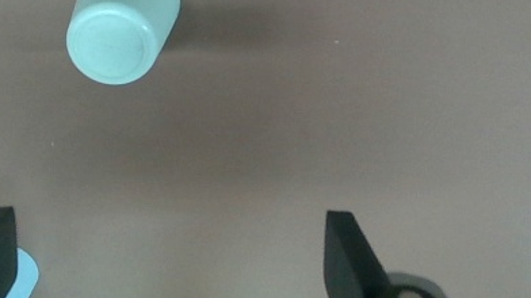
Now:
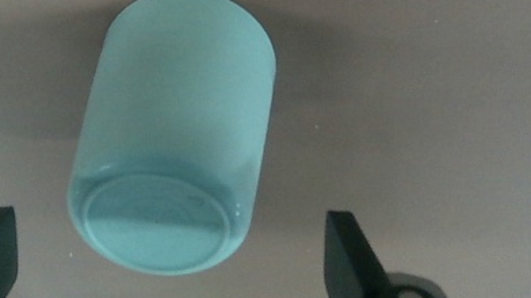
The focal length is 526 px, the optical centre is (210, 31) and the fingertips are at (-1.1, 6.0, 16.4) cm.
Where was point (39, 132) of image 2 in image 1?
[39, 46]
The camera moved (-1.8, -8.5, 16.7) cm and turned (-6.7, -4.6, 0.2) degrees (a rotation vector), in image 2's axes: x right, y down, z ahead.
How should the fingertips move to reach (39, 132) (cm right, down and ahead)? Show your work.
Same point in image 1: (39, 46)
Lens distortion: small
Without the rotation = (39, 46) rotated by (6.7, 4.6, -0.2) degrees = (84, -15)
Parallax in y = -15 - 132 = -147 px
Pixels from centre = -15 - 31 = -46 px
Depth = (focal length · move down - pixels from centre · move ahead) / parallax = (526 · (-8.5) - (-46) · 16.7) / (-147) = (-4471 - (-768.2)) / (-147) = -3702.8 / (-147) = 25.2 cm
Right of the camera = (x - centre x) · depth / focal length = (39 - 210) · 25.2 / 526 = -8.2 cm
Down from the camera = (y - centre y) · depth / focal length = (132 - 31) · 25.2 / 526 = 4.8 cm
From the fingertips = (right, down, depth) - fingertips = (-8.2, 4.8, 25.2) - (-1.1, 6.0, 16.4) = (-7.1, -1.2, 8.8) cm
Is that point where the fingertips would close? no
